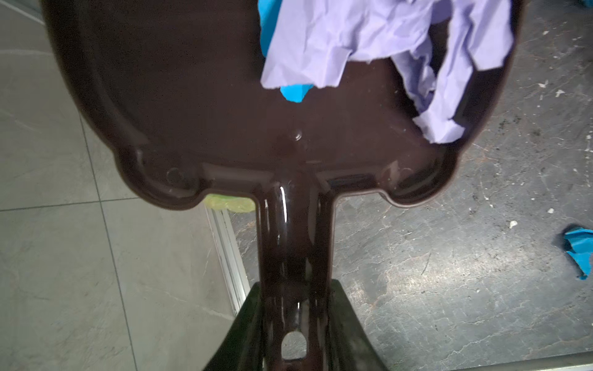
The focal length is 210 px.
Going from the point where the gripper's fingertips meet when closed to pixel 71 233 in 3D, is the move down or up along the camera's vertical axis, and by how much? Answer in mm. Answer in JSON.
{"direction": "down", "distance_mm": 21}

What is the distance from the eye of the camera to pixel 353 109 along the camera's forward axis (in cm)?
8.5

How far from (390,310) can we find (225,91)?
0.437m

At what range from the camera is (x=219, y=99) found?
8.3 centimetres

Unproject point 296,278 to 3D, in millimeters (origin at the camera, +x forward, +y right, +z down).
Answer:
(76, 0, 35)

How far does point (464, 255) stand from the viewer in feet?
1.134

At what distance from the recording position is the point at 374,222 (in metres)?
0.381

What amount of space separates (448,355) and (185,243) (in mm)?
518

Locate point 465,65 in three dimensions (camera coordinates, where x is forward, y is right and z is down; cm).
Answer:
(7.4, 6.1, -3.7)

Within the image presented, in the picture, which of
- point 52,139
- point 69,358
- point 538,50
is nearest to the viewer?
point 69,358

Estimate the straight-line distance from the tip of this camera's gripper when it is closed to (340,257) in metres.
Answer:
0.326

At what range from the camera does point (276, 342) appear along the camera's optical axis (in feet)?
0.198

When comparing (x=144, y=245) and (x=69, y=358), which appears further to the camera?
(x=144, y=245)

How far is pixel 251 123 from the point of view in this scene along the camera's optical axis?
0.084 m

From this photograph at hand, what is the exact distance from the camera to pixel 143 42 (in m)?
0.079

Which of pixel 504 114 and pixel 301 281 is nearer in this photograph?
pixel 301 281

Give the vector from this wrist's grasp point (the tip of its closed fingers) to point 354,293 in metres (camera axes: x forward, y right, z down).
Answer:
(0.295, 0.109, 0.155)

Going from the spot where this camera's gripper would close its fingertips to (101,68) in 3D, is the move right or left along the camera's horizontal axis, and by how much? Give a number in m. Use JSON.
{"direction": "left", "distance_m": 0.072}

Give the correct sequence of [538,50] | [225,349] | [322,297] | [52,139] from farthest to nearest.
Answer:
[538,50] > [52,139] > [322,297] > [225,349]

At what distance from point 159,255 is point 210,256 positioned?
127 millimetres

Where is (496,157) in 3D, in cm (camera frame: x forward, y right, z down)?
(33.5, 32.5, -2.8)

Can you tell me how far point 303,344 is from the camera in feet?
0.254

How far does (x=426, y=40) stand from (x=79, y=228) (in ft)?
1.365

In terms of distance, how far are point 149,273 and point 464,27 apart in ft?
1.503

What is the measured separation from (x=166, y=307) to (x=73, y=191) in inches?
8.68

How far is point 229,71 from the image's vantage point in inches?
3.25

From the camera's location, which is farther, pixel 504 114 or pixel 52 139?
pixel 504 114
